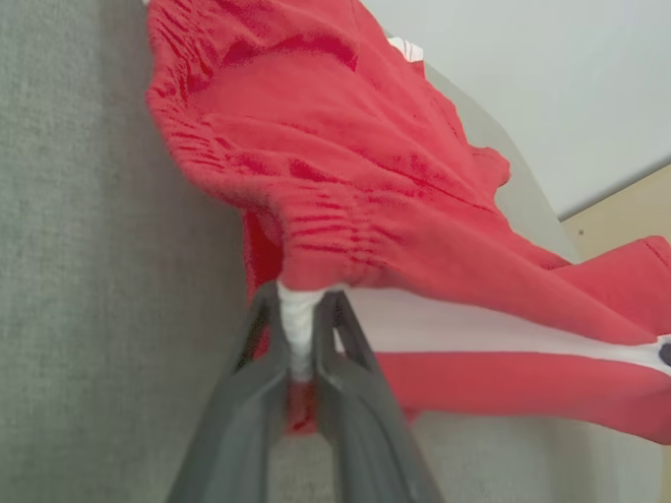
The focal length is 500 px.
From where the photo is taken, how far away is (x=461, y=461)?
0.22 m

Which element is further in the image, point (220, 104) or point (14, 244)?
point (220, 104)

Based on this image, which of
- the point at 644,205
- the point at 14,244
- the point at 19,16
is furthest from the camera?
the point at 644,205

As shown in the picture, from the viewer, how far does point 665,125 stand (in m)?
1.19

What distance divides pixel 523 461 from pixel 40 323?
9.90 inches

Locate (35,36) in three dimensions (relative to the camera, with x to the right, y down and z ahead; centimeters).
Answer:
(-9.0, -6.5, 14.1)

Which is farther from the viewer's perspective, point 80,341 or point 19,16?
point 19,16

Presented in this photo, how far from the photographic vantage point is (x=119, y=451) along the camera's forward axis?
109 millimetres

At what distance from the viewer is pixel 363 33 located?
0.23 metres

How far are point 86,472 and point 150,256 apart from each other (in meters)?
0.06

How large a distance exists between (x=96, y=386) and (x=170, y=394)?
0.02m

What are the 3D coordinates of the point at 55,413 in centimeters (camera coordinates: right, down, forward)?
(-6.2, 3.6, 10.1)

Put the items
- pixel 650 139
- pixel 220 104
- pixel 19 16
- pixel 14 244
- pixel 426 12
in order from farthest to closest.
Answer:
pixel 650 139 → pixel 426 12 → pixel 220 104 → pixel 19 16 → pixel 14 244

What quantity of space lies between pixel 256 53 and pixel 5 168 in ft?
0.35

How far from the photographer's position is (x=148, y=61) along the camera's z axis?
17.8 centimetres

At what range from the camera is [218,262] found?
0.514ft

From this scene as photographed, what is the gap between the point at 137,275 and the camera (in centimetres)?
13.2

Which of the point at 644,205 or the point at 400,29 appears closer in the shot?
the point at 400,29

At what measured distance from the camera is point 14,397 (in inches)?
3.78

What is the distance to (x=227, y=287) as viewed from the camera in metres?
0.15

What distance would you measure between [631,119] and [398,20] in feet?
2.23

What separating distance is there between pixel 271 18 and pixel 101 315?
133 mm

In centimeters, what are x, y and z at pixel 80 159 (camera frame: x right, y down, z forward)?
(-7.1, -2.6, 13.3)
